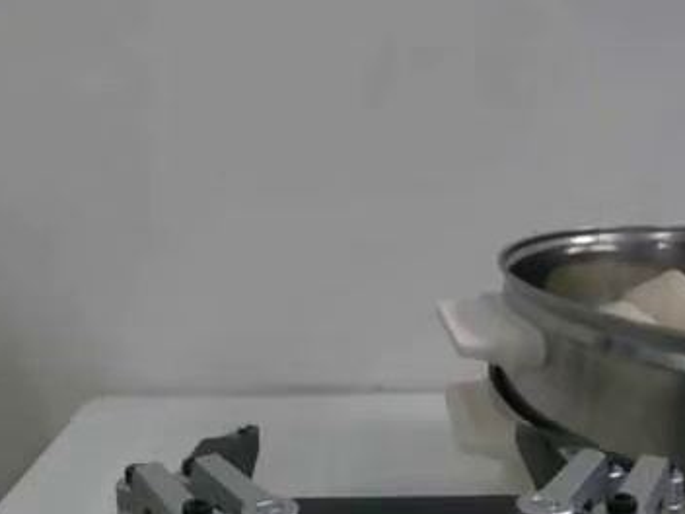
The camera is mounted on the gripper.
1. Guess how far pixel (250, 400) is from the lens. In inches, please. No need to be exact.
28 in
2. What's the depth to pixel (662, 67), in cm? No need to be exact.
65 cm
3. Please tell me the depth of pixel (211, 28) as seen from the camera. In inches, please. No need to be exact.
26 in
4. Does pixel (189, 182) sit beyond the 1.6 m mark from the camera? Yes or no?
no
